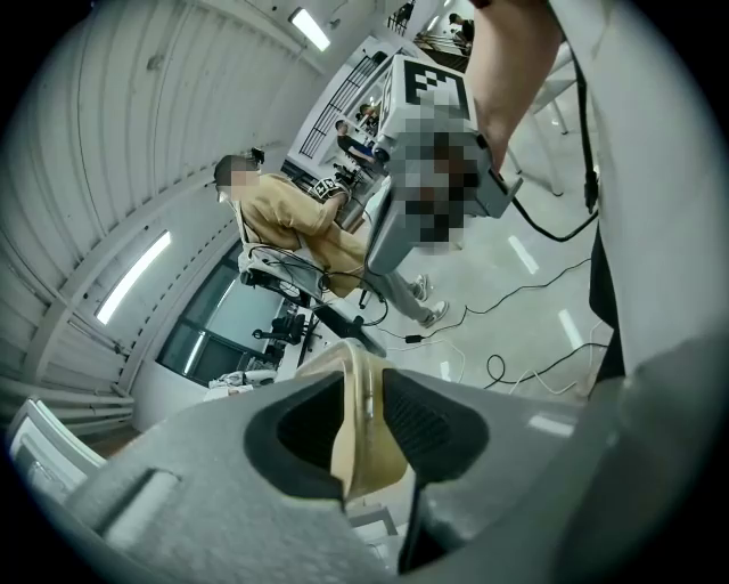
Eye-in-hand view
What is the direct line distance between the surface at [443, 329] and the surface at [285, 334]? 2767 mm
Looking at this photo, is the surface at [387, 196] or the surface at [443, 329] farther from where the picture was taken? the surface at [443, 329]
the surface at [519, 311] vs the surface at [401, 407], which is further away the surface at [519, 311]
What distance is the surface at [285, 334] from the camera at? 2937 mm
Relative to the surface at [439, 148], how far back does the surface at [276, 331] sit? 2941 mm
what is distance between the surface at [387, 196] and the surface at [276, 331] 3505 mm
